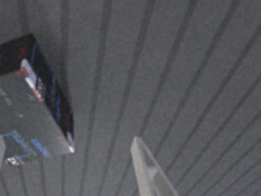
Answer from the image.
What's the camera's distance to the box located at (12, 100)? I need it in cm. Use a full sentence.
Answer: The camera is separated from the box located at (12, 100) by 13.4 cm.
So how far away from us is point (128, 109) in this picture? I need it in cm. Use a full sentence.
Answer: The camera sees point (128, 109) at a depth of 23.6 cm.
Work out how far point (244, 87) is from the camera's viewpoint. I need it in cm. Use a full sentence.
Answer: Relative to the camera, point (244, 87) sits at a depth of 24.9 cm.
